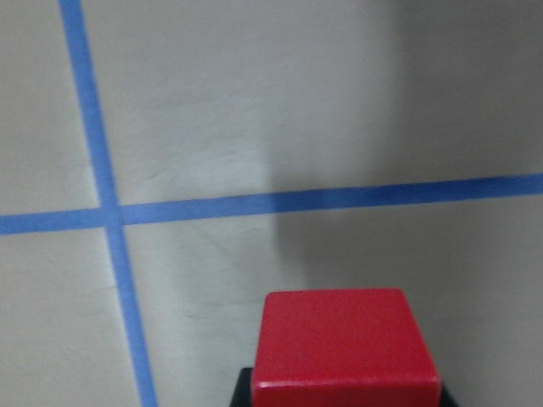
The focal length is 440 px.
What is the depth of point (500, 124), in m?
0.200
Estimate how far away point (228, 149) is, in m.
0.209
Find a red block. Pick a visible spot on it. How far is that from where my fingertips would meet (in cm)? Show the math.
Where the fingertips would meet: pixel (343, 390), depth ~ 16.0 cm
Red block: pixel (346, 380), depth ~ 11.5 cm
Ahead = object depth - fingertip depth = 11.5 - 16.0 = -4.5 cm
Right of the fingertips ~ -0.3 cm
Down from the fingertips ~ -1.9 cm
Straight-line distance = sqrt(ahead**2 + right**2 + down**2) = sqrt((-4.5)**2 + (-0.3)**2 + (-1.9)**2) = 4.9 cm
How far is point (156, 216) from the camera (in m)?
0.221
